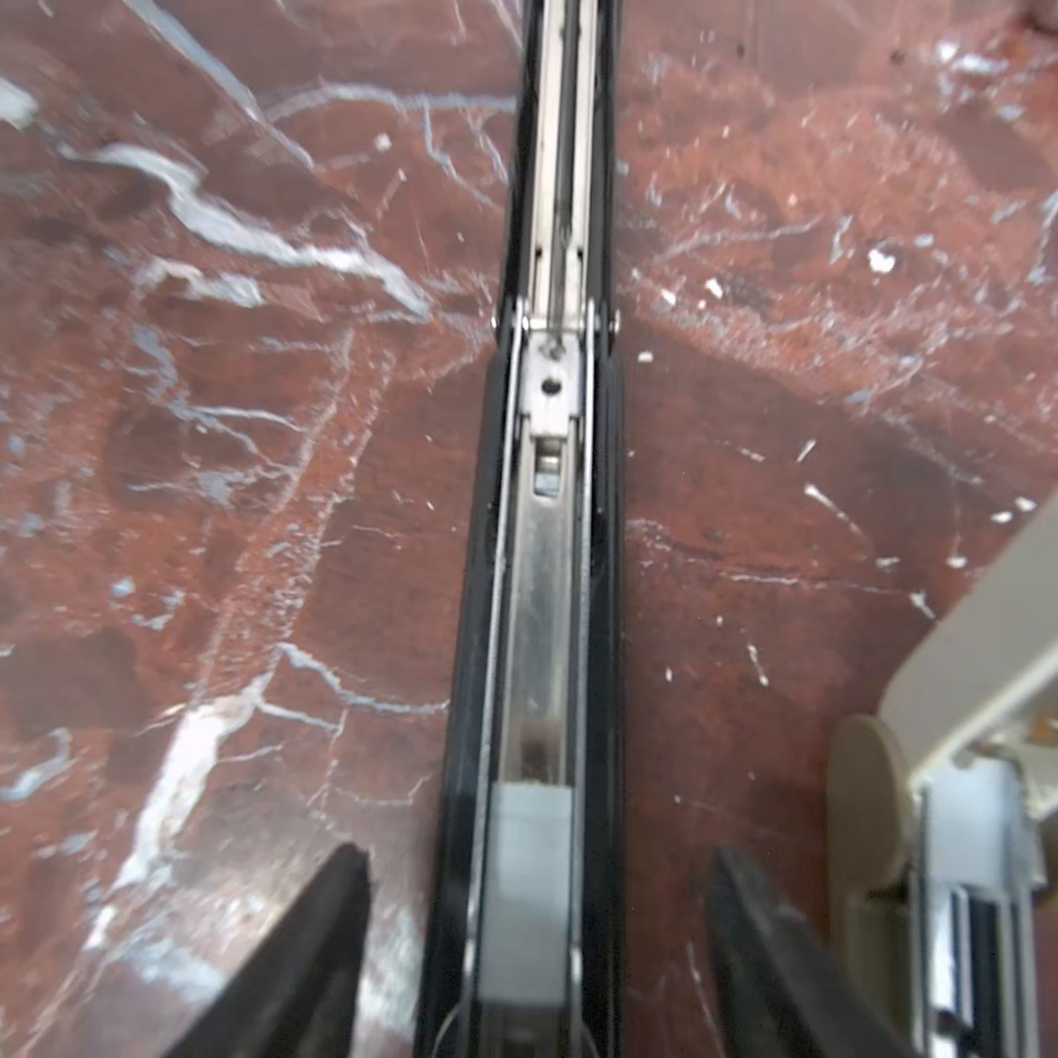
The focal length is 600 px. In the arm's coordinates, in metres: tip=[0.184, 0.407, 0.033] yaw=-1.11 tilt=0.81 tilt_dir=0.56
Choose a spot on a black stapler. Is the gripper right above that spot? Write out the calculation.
Black stapler: pixel (545, 551)
Spot straight below the gripper: (524, 873)
Error right in the picture: about 0.005 m
Error up in the picture: about 0.048 m
Picture right, in the arm's axes = (cos(yaw), sin(yaw)) = (cos(-1.11), sin(-1.11)) = (0.445, -0.896)
Picture up, in the arm's axes = (-sin(yaw), cos(yaw)) = (0.896, 0.445)
Move = error right * picture right + error up * picture up = 0.005 * (0.445, -0.896) + 0.048 * (0.896, 0.445) = (0.045, 0.017) m
Target = tip + move = (0.184, 0.407) + (0.045, 0.017) = (0.229, 0.424) m
Distance to move = sqrt(0.045^2 + 0.017^2) = 0.048 m
Lined up (within 0.02 m)? 0.048 >= 0.02, so no
